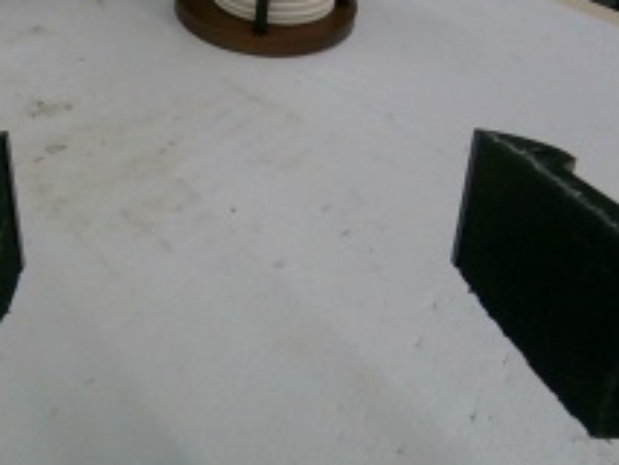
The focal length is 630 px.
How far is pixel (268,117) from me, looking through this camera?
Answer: Pixel (268,117) sits about 300 millimetres away.
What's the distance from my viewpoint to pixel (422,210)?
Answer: About 271 millimetres from the camera.
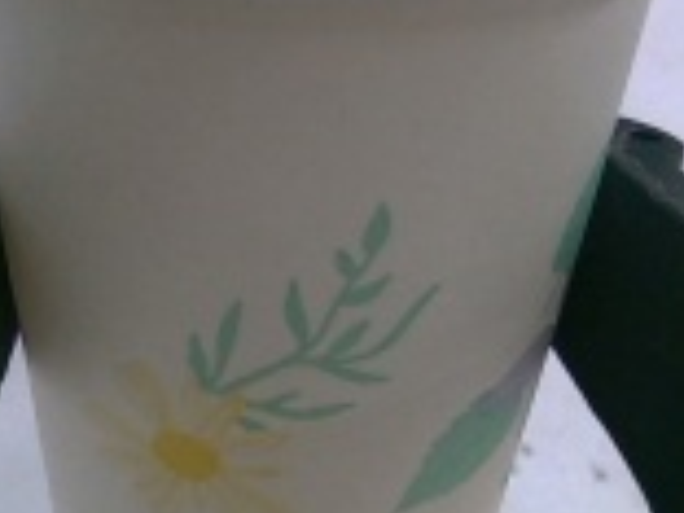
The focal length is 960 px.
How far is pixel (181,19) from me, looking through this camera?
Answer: Pixel (181,19) sits about 58 millimetres away.
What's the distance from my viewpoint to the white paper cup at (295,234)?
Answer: About 67 millimetres from the camera.
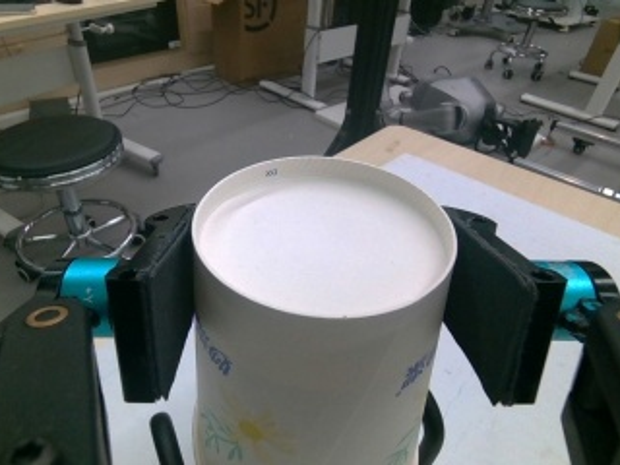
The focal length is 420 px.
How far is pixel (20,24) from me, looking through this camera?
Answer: Pixel (20,24) sits about 979 millimetres away.
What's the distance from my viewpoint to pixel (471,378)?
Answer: About 300 millimetres from the camera.
